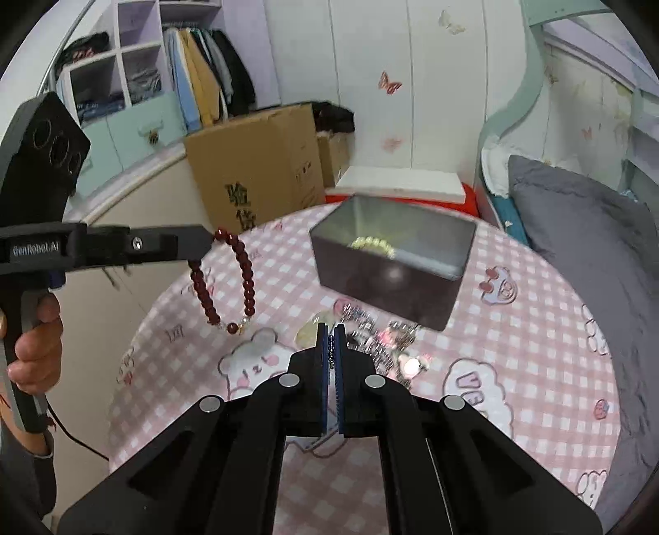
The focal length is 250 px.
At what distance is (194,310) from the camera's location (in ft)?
0.873

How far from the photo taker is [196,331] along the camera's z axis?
0.243 metres

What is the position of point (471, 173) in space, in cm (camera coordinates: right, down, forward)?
(80.6, -53.7, 119.8)

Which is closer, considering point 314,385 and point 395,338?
point 314,385

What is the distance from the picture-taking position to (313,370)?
86 millimetres

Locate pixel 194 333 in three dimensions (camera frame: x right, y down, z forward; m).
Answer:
(-0.144, 0.069, 0.242)

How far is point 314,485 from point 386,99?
4.732 ft

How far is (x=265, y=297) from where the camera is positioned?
27.2cm

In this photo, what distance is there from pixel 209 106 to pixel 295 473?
4.135ft

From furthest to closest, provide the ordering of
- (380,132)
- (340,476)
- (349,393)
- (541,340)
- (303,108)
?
(380,132)
(303,108)
(541,340)
(340,476)
(349,393)

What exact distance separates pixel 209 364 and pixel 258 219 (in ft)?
2.645

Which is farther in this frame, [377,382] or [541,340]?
[541,340]

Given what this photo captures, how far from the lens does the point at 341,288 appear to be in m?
0.256

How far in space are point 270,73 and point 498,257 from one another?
143.3 cm

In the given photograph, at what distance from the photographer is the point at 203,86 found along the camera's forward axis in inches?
31.97

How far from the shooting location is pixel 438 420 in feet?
0.204

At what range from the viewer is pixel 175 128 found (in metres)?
0.834

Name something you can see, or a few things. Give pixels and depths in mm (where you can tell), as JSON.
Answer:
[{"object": "metal box", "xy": [391, 263], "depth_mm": 195}, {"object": "red bead bracelet", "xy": [246, 270]}, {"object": "thin dark chain", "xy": [330, 350]}]
